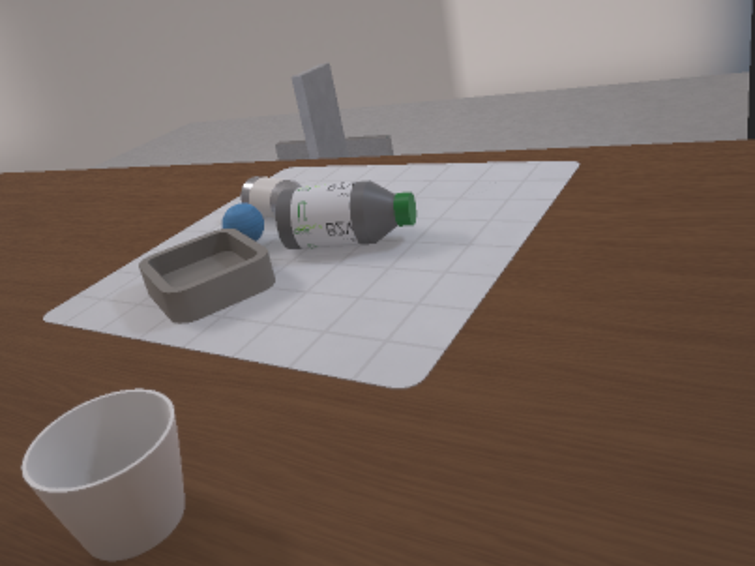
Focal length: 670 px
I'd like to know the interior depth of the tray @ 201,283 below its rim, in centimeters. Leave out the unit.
2
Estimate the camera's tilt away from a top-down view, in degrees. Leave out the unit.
64
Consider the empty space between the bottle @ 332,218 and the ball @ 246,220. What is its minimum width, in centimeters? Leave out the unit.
4
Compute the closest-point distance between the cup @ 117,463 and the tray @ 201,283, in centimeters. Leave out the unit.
18
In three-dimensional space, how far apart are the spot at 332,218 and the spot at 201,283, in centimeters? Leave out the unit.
13
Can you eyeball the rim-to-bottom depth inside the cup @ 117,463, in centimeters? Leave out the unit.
5
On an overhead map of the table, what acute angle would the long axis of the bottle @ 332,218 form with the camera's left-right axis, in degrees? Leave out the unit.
14
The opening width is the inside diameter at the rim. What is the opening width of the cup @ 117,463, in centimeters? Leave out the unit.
7
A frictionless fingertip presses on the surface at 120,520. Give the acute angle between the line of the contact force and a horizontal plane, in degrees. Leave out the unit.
11
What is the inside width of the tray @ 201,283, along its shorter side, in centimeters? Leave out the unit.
8
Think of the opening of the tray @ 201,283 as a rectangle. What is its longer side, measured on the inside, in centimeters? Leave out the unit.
9
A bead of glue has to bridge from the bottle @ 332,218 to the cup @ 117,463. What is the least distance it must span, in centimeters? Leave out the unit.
27
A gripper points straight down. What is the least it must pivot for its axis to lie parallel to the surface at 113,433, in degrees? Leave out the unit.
11
